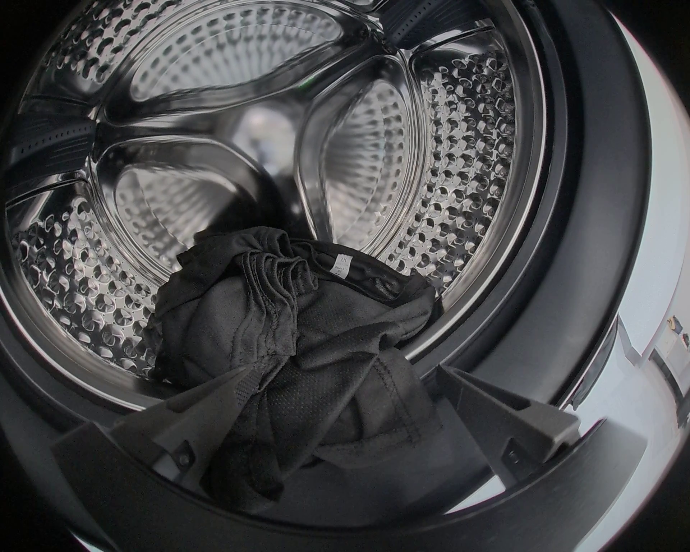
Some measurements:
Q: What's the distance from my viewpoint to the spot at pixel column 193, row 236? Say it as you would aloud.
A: Twenty-one centimetres
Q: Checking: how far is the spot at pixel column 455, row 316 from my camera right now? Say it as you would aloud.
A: Ten centimetres
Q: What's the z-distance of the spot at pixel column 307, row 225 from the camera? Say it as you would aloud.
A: Twenty-four centimetres
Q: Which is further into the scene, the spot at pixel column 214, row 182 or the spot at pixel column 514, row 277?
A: The spot at pixel column 214, row 182
